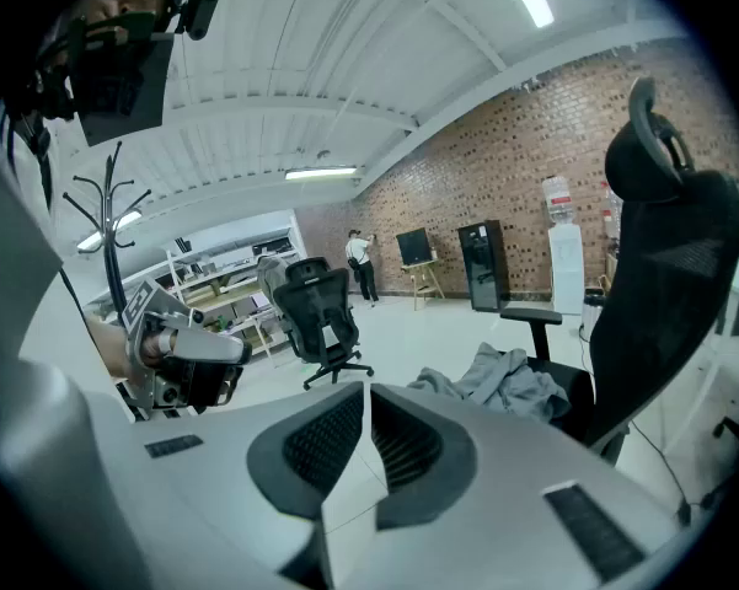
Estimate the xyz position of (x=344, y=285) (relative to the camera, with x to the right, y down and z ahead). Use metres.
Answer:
(-0.170, -0.064, 1.270)

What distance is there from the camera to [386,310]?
3.279m

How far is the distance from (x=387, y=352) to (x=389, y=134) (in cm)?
321.3

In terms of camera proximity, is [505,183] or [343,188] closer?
[505,183]

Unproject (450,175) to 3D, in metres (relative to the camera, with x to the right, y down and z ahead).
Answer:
(1.090, -1.603, 2.113)

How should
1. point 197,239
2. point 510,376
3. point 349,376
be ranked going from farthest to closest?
point 197,239 > point 349,376 > point 510,376

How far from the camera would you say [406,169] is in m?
2.611

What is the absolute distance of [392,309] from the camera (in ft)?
10.566

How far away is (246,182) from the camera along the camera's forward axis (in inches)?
92.36

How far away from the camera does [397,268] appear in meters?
3.702

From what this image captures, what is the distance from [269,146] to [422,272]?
3039 millimetres

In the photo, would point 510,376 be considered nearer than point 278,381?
Yes

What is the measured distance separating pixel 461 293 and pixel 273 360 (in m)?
2.921

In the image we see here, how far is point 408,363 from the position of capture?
1614 mm

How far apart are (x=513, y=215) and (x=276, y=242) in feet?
11.708

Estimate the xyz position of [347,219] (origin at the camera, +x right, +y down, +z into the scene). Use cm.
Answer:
(-56.8, -194.9, 455.1)

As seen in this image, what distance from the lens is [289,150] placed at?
2146 mm

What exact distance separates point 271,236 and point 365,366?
2.611 metres

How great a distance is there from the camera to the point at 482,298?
2.008 meters

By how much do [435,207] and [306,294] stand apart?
2.323 meters

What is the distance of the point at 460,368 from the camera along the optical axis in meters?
1.339

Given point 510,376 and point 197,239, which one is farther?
point 197,239

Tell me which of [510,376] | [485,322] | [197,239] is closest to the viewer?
[510,376]
